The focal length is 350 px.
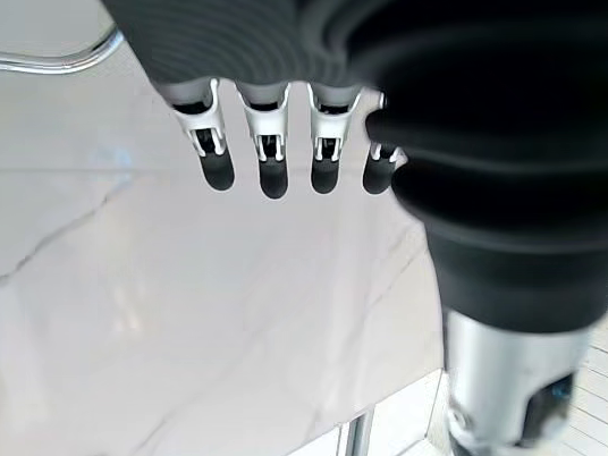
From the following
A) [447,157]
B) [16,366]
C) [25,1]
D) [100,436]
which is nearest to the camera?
[447,157]

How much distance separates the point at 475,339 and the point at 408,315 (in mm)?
1213

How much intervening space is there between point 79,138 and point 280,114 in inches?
20.79

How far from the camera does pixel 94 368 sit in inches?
24.94

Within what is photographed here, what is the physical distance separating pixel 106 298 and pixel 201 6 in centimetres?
66.2

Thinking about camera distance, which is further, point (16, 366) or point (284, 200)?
point (284, 200)

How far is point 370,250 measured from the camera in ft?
3.224

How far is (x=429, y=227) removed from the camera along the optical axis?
0.061 metres

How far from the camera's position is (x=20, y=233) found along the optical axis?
0.535m

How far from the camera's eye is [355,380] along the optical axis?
43.63 inches

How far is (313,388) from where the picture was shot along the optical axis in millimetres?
997

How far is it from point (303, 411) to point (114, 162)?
0.823 meters

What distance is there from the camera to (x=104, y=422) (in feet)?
2.186

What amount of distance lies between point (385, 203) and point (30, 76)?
76.1 centimetres

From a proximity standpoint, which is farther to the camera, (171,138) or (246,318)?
(246,318)

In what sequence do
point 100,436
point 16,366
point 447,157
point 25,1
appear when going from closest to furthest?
point 447,157
point 25,1
point 16,366
point 100,436

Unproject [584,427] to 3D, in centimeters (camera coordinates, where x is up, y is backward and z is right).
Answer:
(-71.0, -114.4, 100.3)

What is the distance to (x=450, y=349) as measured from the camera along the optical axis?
0.224 ft

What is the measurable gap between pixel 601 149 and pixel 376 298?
105.7cm

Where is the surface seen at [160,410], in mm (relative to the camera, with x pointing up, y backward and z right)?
(-387, -729, -305)

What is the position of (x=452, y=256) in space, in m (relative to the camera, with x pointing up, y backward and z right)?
(-0.005, -0.059, 0.025)

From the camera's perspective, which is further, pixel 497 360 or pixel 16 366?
pixel 16 366

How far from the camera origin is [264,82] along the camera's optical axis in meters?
0.086
